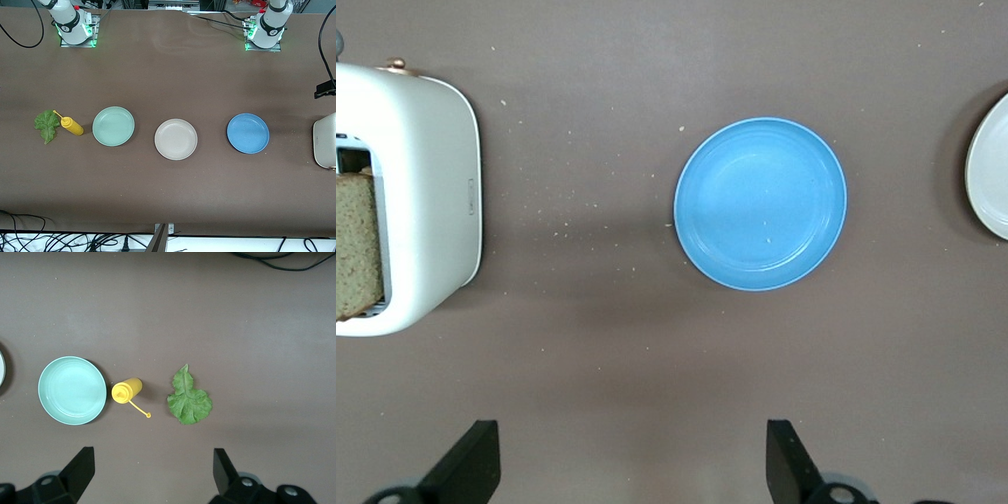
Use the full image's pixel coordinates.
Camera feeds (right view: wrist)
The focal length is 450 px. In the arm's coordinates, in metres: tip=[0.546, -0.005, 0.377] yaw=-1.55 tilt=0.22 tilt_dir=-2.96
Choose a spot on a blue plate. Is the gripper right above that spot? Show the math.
Blue plate: at (761, 201)
Going straight down, the gripper lands at: (642, 212)
Offset right in the picture: about 0.139 m
Offset up in the picture: about 0.010 m
Picture right, in the arm's axes = (cos(yaw), sin(yaw)) = (cos(-1.55), sin(-1.55)) = (0.021, -1.000)
Picture up, in the arm's axes = (-sin(yaw), cos(yaw)) = (1.000, 0.021)
Move = offset right * picture right + offset up * picture up = 0.139 * (0.021, -1.000) + 0.010 * (1.000, 0.021) = (0.013, -0.139) m
New position = tip + move = (0.546, -0.005) + (0.013, -0.139) = (0.559, -0.144) m
Length of the move = sqrt(0.013^2 + (-0.139)^2) = 0.140 m
Lined up (within 0.02 m)? 0.140 >= 0.02, so no
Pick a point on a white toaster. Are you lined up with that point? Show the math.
White toaster: at (432, 182)
Going straight down, the gripper lands at: (642, 212)
Offset right in the picture: about -0.177 m
Offset up in the picture: about 0.058 m
Picture right, in the arm's axes = (cos(yaw), sin(yaw)) = (cos(-1.55), sin(-1.55)) = (0.021, -1.000)
Picture up, in the arm's axes = (-sin(yaw), cos(yaw)) = (1.000, 0.021)
Move = offset right * picture right + offset up * picture up = -0.177 * (0.021, -1.000) + 0.058 * (1.000, 0.021) = (0.054, 0.178) m
New position = tip + move = (0.546, -0.005) + (0.054, 0.178) = (0.600, 0.173) m
Length of the move = sqrt(0.054^2 + 0.178^2) = 0.186 m
Lined up (within 0.02 m)? 0.186 >= 0.02, so no
